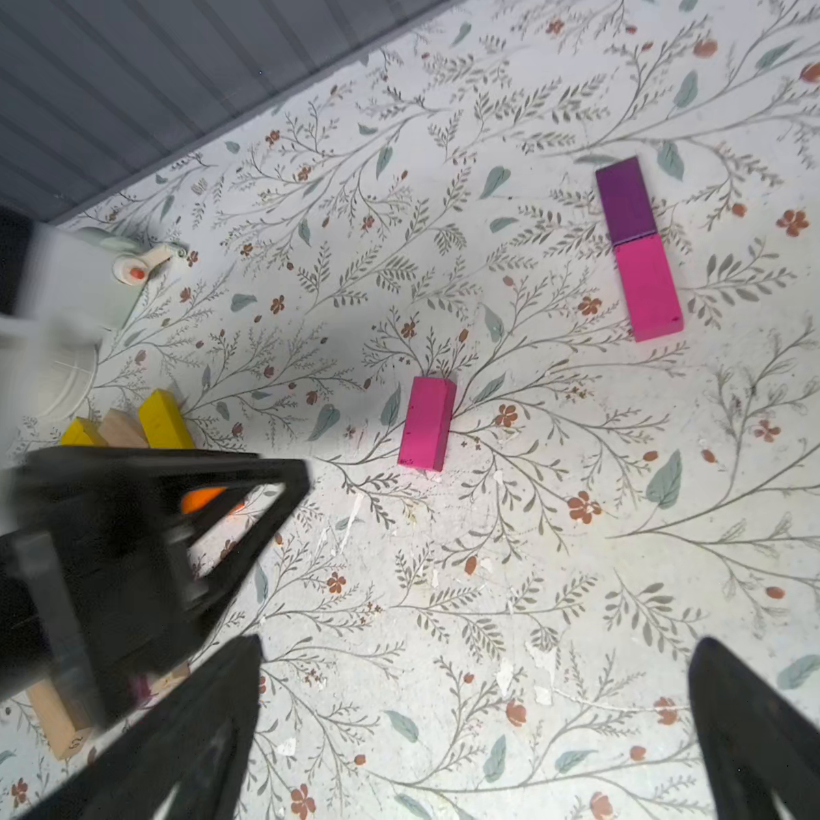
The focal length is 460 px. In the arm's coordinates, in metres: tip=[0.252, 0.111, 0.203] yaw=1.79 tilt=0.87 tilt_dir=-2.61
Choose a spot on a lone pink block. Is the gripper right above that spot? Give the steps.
Lone pink block: pixel (424, 425)
Going straight down, the gripper lands at: (597, 614)
Offset right in the picture ≈ -0.106 m
Offset up in the picture ≈ 0.111 m
Picture right, in the arm's axes = (cos(yaw), sin(yaw)) = (cos(1.79), sin(1.79)) = (-0.217, 0.976)
Picture up, in the arm's axes = (-sin(yaw), cos(yaw)) = (-0.976, -0.217)
Move = offset right * picture right + offset up * picture up = -0.106 * (-0.217, 0.976) + 0.111 * (-0.976, -0.217) = (-0.085, -0.128) m
Target = tip + move = (0.252, 0.111) + (-0.085, -0.128) = (0.167, -0.017) m
Length of the move = sqrt((-0.085)^2 + (-0.128)^2) = 0.154 m
Lined up (within 0.02 m)? 0.154 >= 0.02, so no
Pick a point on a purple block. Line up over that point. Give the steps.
Purple block: pixel (626, 203)
Going straight down, the gripper lands at: (597, 614)
Offset right in the picture ≈ 0.042 m
Offset up in the picture ≈ 0.241 m
Picture right, in the arm's axes = (cos(yaw), sin(yaw)) = (cos(1.79), sin(1.79)) = (-0.217, 0.976)
Picture up, in the arm's axes = (-sin(yaw), cos(yaw)) = (-0.976, -0.217)
Move = offset right * picture right + offset up * picture up = 0.042 * (-0.217, 0.976) + 0.241 * (-0.976, -0.217) = (-0.244, -0.011) m
Target = tip + move = (0.252, 0.111) + (-0.244, -0.011) = (0.008, 0.100) m
Length of the move = sqrt((-0.244)^2 + (-0.011)^2) = 0.244 m
Lined up before the move (within 0.02 m)? 0.244 >= 0.02, so no
